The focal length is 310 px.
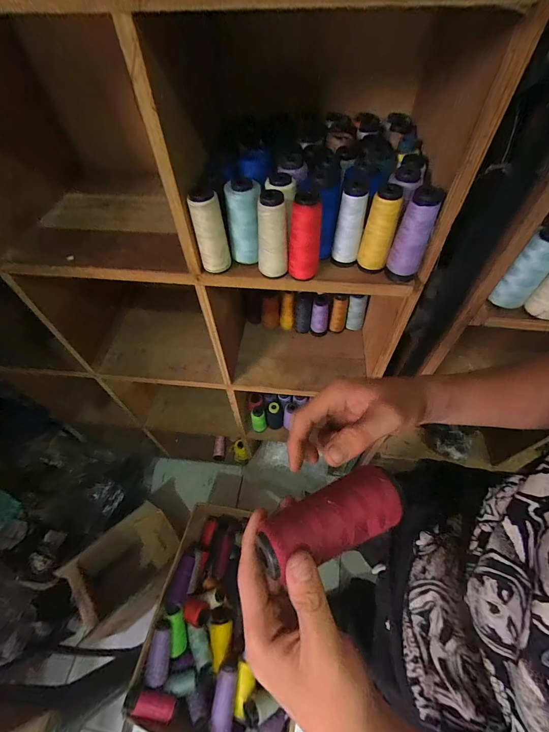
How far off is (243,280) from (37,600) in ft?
3.683

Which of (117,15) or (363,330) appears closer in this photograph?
(117,15)

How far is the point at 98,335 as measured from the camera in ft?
2.520

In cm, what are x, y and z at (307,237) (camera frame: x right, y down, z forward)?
(4.2, -16.3, 38.8)

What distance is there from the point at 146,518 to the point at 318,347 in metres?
0.752

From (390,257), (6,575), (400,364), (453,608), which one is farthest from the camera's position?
(6,575)

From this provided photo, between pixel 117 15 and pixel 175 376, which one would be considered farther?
pixel 175 376

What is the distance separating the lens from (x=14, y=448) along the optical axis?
1076 millimetres

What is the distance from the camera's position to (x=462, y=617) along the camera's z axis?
0.277 m

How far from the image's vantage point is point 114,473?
1170mm

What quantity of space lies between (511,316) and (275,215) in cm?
38.1

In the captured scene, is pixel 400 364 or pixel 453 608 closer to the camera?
pixel 453 608

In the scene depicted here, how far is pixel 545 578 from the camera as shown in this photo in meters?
0.187

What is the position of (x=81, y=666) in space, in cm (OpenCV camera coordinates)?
(-50.3, 78.3, 80.0)

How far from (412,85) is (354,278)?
0.902 ft

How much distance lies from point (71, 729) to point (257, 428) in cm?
70.2

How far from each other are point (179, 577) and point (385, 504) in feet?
2.660

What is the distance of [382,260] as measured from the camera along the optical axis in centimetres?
44.0

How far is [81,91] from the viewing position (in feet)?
1.704

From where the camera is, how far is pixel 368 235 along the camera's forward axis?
0.415 m

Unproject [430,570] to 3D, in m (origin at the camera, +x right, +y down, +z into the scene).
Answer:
(0.162, 0.212, 0.318)

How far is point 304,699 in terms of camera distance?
0.576ft

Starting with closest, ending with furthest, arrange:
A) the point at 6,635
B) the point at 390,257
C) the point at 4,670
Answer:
1. the point at 390,257
2. the point at 4,670
3. the point at 6,635
